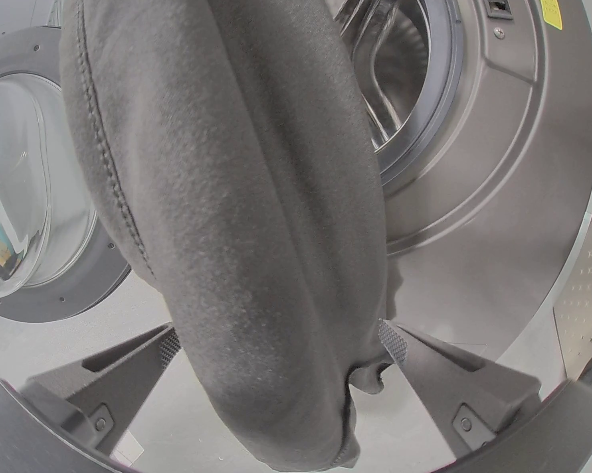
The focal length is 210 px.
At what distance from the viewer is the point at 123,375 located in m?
0.048

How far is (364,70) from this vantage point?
12.80 inches

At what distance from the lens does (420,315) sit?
0.230 metres

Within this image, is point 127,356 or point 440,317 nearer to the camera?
point 127,356

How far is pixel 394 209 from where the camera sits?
7.10 inches

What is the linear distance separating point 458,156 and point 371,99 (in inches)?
12.48

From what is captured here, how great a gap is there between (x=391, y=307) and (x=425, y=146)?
19.1 centimetres

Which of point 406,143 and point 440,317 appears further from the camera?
point 440,317

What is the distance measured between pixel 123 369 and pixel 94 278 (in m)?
0.297

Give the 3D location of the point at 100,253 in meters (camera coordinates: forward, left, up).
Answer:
(0.221, 0.276, -0.031)

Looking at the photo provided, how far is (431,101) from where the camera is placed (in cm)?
11.7

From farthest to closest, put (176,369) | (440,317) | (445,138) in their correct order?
(176,369)
(440,317)
(445,138)

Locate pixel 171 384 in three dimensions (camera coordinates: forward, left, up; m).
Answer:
(0.343, 0.256, -0.324)

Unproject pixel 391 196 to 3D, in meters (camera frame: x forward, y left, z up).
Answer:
(0.175, -0.086, 0.035)

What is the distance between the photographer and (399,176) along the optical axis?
16.1 cm

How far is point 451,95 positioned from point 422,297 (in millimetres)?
201

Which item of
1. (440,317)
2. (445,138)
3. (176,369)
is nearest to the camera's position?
(445,138)

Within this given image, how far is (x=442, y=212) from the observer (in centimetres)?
16.1

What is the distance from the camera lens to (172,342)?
8.3 centimetres

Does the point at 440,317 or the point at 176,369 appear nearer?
the point at 440,317

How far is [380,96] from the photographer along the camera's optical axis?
0.352 meters

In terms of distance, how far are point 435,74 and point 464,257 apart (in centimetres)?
15.8

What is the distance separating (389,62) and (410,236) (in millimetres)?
368
